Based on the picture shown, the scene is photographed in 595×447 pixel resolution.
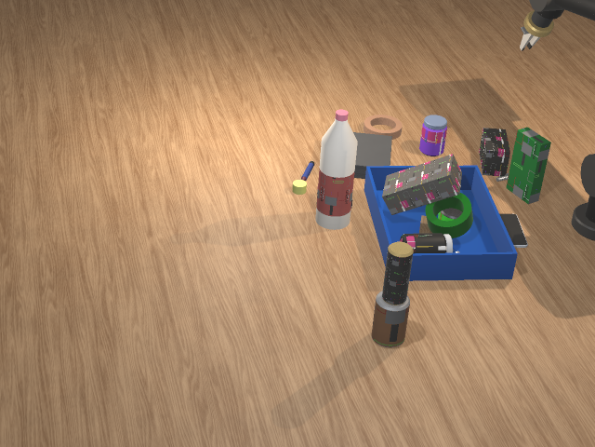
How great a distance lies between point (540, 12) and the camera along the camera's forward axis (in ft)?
9.21

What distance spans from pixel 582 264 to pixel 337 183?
0.63 meters

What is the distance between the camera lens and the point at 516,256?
2483 mm

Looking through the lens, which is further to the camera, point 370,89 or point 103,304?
point 370,89

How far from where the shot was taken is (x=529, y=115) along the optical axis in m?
3.21

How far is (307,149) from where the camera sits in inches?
117.19

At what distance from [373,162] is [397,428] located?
3.136ft

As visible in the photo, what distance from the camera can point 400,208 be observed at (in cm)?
262.1

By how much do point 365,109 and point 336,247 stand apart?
73.4 cm

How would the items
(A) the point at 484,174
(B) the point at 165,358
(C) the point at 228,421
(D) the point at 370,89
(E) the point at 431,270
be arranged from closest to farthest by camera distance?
(C) the point at 228,421 → (B) the point at 165,358 → (E) the point at 431,270 → (A) the point at 484,174 → (D) the point at 370,89

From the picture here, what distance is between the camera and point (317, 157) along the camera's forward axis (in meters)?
2.94

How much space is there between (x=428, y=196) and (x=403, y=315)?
440mm

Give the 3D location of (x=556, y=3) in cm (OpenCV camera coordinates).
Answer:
(67.1, -57.0, 272.3)

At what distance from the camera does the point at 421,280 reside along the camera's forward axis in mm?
2497

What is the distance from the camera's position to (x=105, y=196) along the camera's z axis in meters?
2.73

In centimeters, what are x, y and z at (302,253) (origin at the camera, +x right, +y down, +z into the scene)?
(1.2, 7.4, 256.1)

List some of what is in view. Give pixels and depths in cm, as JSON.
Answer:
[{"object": "can", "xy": [390, 322], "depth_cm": 224.7}]

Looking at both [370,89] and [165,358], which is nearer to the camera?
[165,358]
